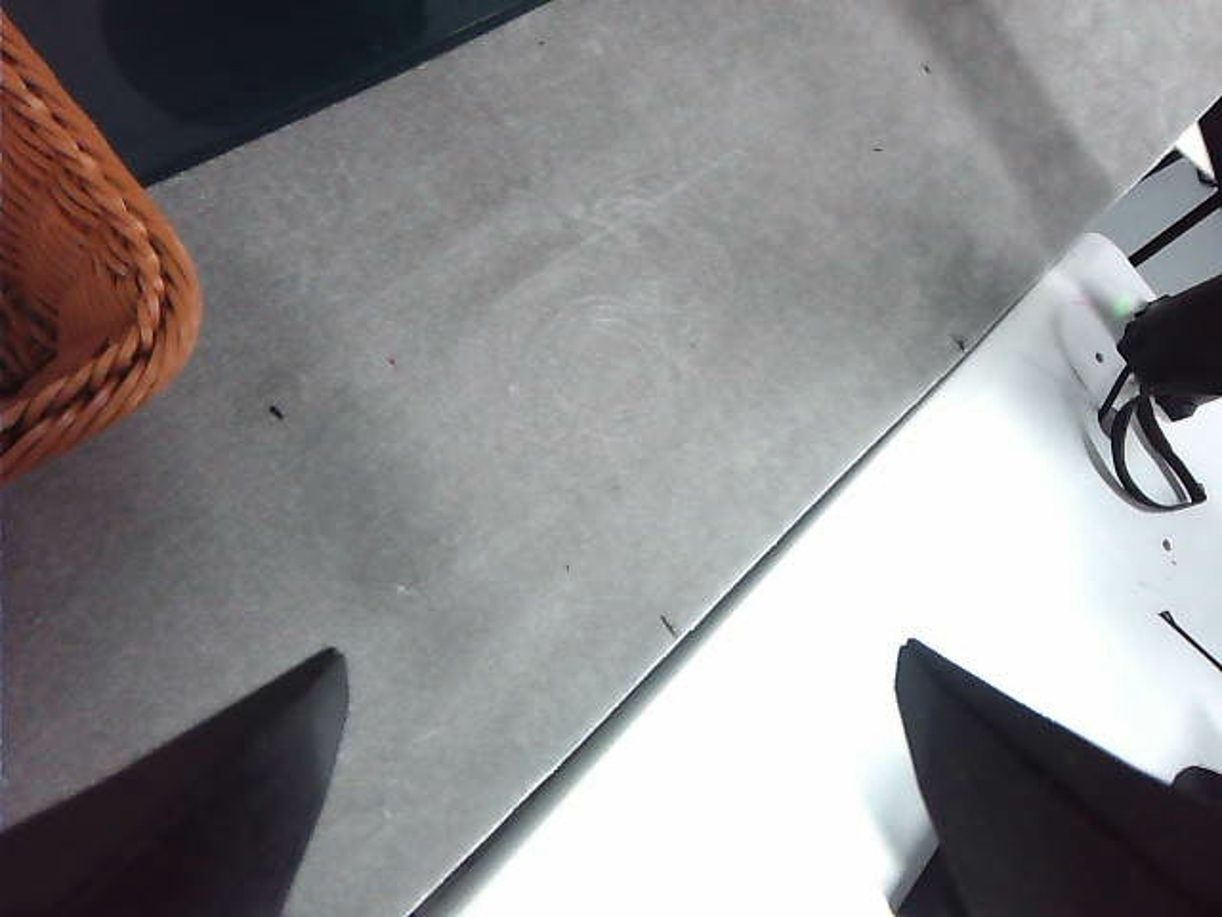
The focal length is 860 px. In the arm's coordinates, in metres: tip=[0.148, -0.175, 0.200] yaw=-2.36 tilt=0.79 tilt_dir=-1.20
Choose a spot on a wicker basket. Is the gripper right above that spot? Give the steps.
Wicker basket: pixel (100, 287)
Going straight down, the gripper lands at: (420, 730)
Error right in the picture ~ -0.102 m
Error up in the picture ~ 0.109 m
Picture right, in the arm's axes = (cos(yaw), sin(yaw)) = (cos(-2.36), sin(-2.36)) = (-0.710, -0.704)
Picture up, in the arm's axes = (-sin(yaw), cos(yaw)) = (0.704, -0.710)
Move = error right * picture right + error up * picture up = -0.102 * (-0.710, -0.704) + 0.109 * (0.704, -0.710) = (0.149, -0.006) m
Target = tip + move = (0.148, -0.175) + (0.149, -0.006) = (0.297, -0.181) m
Length of the move = sqrt(0.149**2 + (-0.006)**2) = 0.149 m
Lined up (within 0.02 m)? 0.149 >= 0.02, so no
